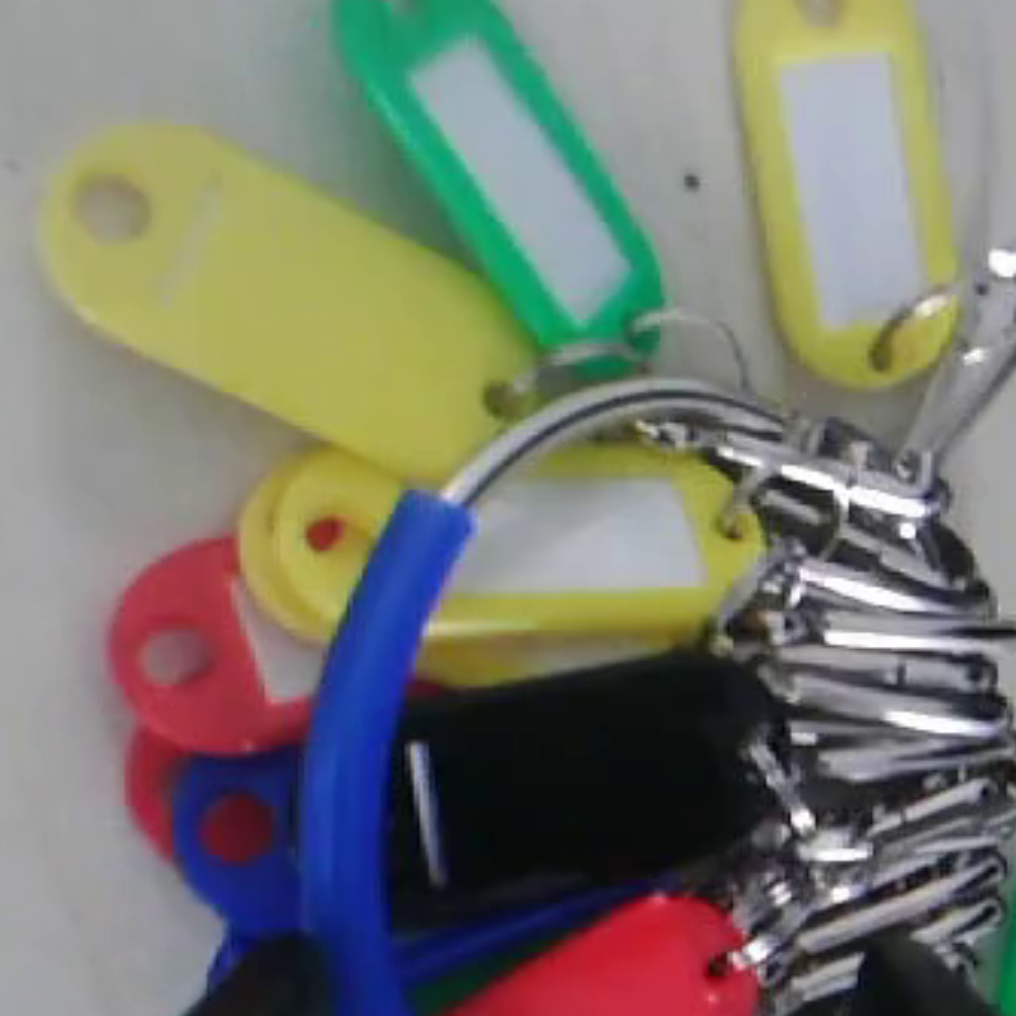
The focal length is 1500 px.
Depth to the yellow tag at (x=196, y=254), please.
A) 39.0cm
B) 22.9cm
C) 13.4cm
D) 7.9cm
C)
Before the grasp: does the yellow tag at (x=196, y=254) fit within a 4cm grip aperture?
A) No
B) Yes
B)
